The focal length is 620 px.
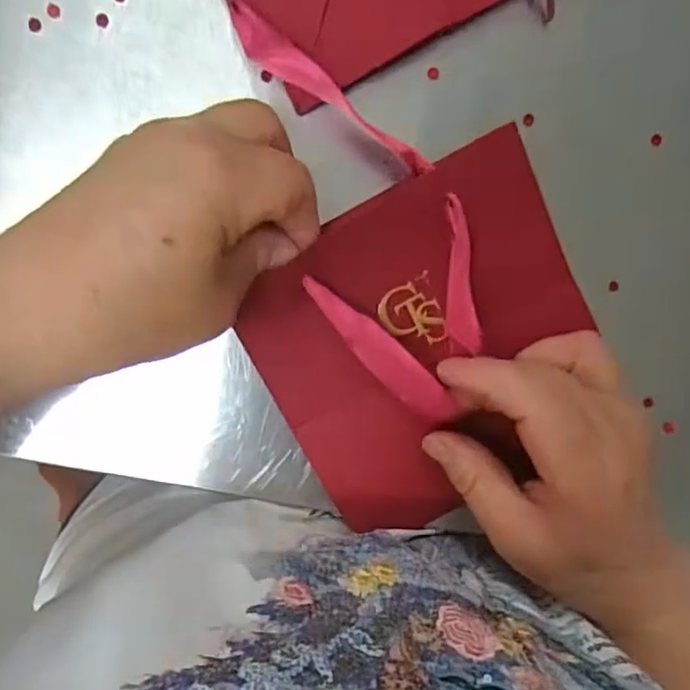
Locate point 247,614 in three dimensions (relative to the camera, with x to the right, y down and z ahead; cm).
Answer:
(-3.2, 8.9, 19.6)

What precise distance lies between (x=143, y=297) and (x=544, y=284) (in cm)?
17.0

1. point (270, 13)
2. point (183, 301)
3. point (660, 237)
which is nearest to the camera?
point (183, 301)

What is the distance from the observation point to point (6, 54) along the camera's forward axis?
25.3cm

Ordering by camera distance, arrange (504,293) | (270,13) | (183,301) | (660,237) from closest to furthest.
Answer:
(183,301)
(270,13)
(504,293)
(660,237)

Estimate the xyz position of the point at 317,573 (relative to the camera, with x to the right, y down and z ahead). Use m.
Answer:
(-0.010, 0.082, 0.214)

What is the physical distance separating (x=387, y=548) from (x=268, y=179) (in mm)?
140

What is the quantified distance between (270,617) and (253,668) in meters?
0.029

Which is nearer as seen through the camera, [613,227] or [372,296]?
[372,296]

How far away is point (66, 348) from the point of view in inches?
7.03

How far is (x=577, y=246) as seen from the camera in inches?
19.46

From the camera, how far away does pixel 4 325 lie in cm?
17.1

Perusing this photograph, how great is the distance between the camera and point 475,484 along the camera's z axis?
0.250m

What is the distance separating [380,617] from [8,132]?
23.6cm

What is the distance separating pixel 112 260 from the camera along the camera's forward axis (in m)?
0.181

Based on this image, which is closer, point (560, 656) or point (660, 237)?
point (560, 656)

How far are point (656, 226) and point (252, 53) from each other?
0.330 m

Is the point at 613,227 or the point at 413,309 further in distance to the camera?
the point at 613,227

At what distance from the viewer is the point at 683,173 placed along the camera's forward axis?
433 mm

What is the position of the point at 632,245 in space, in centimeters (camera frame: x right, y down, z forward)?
(21.4, -7.3, 47.0)

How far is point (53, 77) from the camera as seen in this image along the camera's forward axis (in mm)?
257

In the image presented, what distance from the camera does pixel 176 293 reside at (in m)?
0.191

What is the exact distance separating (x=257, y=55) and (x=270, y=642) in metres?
0.218
